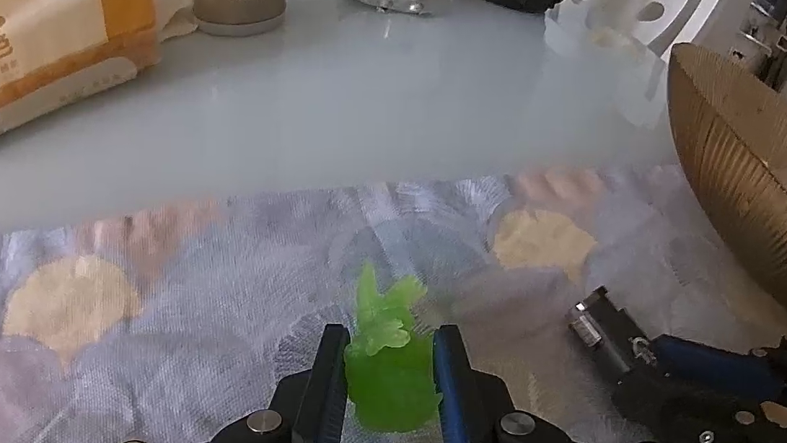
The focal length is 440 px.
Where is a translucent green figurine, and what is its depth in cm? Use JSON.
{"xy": [390, 371], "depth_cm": 10.9}
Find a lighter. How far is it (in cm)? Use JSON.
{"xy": [599, 331], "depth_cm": 14.5}
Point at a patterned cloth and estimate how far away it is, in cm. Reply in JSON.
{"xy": [105, 356], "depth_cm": 11.5}
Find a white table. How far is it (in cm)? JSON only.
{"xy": [322, 89], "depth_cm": 24.3}
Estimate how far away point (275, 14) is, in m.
0.29
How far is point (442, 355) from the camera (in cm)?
10.6
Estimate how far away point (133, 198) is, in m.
0.16
